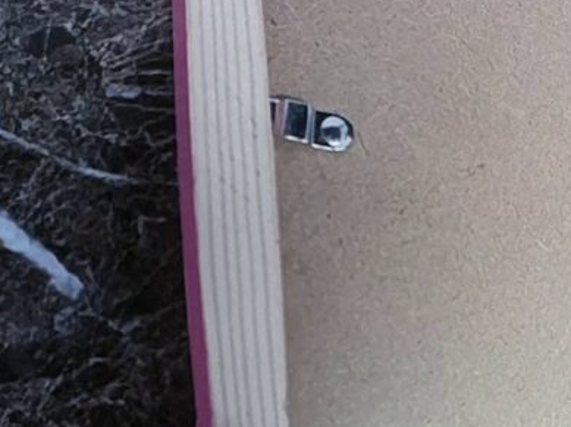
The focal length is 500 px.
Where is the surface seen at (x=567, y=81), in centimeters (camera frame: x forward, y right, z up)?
(12.6, 8.1, 3.8)

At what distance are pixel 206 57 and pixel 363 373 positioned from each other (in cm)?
7.2

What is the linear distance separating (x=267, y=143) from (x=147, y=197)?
2.9 centimetres

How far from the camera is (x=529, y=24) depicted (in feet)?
0.403

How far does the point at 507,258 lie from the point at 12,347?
11.4cm

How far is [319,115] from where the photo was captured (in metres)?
0.104

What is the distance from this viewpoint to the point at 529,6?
0.124m

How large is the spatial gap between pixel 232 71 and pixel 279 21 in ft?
0.079

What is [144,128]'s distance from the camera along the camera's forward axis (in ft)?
0.325

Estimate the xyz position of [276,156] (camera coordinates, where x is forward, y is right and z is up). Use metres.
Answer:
(0.102, -0.002, 0.012)

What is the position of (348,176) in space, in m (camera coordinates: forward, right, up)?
(0.105, 0.013, 0.008)

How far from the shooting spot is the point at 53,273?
92 millimetres

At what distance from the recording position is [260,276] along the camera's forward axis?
0.085 metres

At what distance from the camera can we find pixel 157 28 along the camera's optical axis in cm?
10.1

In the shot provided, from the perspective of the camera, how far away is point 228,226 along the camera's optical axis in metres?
0.085

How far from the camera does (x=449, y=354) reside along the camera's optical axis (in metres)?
0.110

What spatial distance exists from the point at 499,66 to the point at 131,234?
98 millimetres

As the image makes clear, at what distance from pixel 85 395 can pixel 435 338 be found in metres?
0.077
